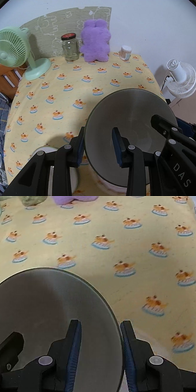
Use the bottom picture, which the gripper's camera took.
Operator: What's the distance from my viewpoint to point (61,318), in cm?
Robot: It's about 14.9 cm away.
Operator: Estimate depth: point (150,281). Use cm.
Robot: The depth is 31.1 cm.
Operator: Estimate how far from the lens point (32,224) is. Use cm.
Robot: Depth: 41.3 cm.
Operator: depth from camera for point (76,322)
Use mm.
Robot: Point (76,322) sits about 118 mm away.
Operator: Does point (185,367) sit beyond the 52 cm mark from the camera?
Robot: No
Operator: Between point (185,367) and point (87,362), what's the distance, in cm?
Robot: That's roughly 19.6 cm.
